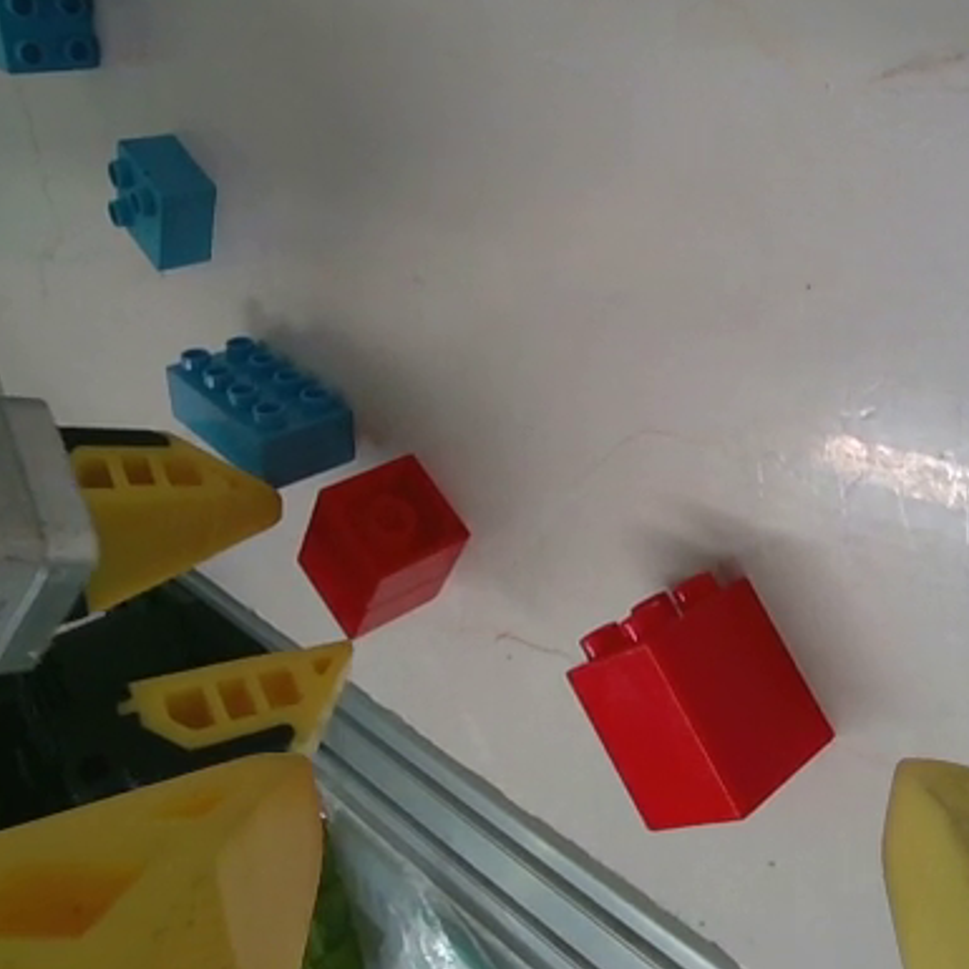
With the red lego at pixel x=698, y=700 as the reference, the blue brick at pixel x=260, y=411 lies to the left in the picture.
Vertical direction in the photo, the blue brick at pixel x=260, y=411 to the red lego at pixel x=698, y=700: down.
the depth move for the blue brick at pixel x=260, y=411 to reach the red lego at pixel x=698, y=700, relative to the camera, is closer
